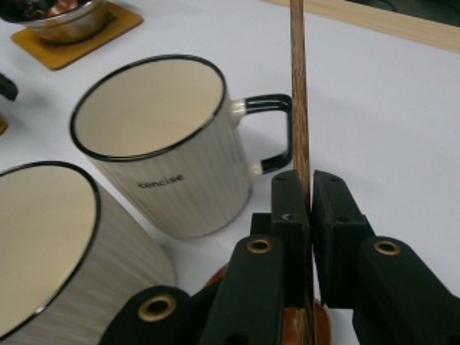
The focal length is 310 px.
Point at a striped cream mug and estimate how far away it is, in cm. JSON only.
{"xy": [157, 117], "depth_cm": 22.6}
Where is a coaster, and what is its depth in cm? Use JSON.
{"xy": [55, 55], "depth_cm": 39.8}
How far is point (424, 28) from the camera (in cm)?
38.7
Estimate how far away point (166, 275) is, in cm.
19.4
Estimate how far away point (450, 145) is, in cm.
25.5
